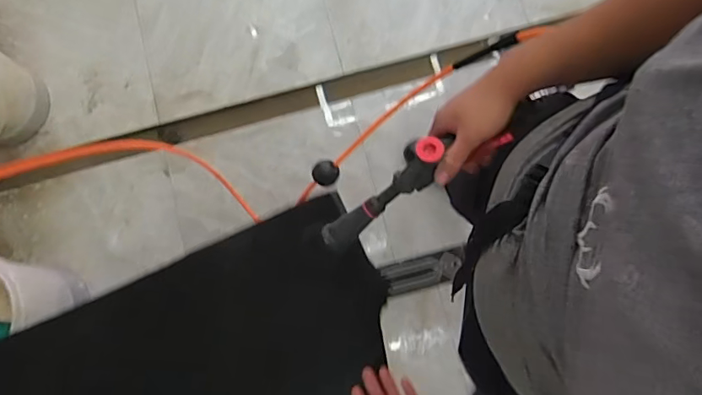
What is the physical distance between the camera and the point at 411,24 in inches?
61.31

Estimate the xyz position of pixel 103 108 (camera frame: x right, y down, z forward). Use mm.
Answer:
(-766, -275, 1521)

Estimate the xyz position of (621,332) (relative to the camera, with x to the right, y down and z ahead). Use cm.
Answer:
(15.4, 7.7, 28.0)

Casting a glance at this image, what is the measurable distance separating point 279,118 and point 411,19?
0.53 m

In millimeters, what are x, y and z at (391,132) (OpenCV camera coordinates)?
(119, -192, 1464)

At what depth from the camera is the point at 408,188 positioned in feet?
1.95

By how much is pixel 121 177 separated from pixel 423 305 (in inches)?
38.18

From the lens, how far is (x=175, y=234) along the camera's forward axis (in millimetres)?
1467

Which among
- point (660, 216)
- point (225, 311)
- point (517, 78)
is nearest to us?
point (660, 216)

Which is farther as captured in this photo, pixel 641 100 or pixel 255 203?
pixel 255 203

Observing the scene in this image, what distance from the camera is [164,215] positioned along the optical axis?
1.47 metres

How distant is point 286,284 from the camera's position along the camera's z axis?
2.604ft

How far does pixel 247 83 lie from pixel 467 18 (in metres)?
0.71

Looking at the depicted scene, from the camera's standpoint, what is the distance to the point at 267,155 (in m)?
1.47

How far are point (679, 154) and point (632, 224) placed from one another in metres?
0.05

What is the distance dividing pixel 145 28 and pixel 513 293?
4.843ft

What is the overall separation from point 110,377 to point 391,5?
1.32 meters

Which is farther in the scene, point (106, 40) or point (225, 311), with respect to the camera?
point (106, 40)

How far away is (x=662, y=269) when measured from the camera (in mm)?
261

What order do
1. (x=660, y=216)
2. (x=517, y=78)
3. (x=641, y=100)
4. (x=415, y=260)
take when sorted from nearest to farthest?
(x=660, y=216)
(x=641, y=100)
(x=517, y=78)
(x=415, y=260)

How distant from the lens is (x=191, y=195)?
1.47m

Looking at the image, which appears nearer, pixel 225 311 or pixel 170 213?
pixel 225 311

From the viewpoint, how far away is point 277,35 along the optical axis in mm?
1562
